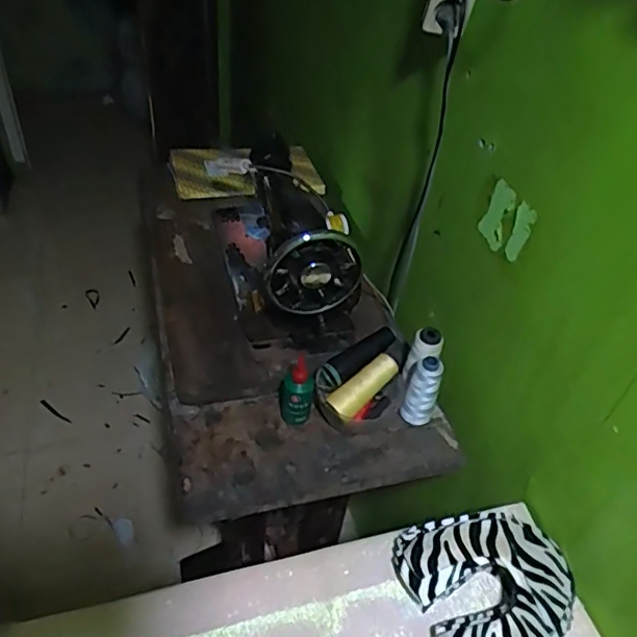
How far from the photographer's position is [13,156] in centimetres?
255.3

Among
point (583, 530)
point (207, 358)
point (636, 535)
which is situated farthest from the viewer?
point (207, 358)

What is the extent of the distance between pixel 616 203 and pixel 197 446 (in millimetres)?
589

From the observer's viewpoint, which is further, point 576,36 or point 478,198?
point 478,198

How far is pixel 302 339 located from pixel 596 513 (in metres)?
0.476

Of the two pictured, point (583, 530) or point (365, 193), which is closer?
point (583, 530)

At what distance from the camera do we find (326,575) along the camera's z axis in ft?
2.227

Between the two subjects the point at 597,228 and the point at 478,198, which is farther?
the point at 478,198

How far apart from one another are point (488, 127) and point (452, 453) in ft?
1.453

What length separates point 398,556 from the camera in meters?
0.663

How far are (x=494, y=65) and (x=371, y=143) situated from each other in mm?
512

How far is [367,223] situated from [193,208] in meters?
0.394

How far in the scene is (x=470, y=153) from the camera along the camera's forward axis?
0.800 metres

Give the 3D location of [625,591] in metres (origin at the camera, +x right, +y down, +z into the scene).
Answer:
(0.326, 0.290, 0.624)

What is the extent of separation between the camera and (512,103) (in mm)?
726

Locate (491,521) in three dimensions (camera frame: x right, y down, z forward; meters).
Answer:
(0.197, 0.231, 0.668)

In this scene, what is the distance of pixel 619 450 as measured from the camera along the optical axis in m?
0.603

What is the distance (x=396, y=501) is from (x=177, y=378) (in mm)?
560

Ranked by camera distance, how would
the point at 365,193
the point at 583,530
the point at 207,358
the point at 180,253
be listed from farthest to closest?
the point at 365,193 > the point at 180,253 > the point at 207,358 > the point at 583,530

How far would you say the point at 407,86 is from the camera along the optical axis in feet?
3.344

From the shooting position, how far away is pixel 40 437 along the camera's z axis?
1694mm

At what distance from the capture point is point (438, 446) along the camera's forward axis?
83.4 centimetres

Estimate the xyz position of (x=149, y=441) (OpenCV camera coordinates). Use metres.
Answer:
(-0.491, 0.358, 1.708)
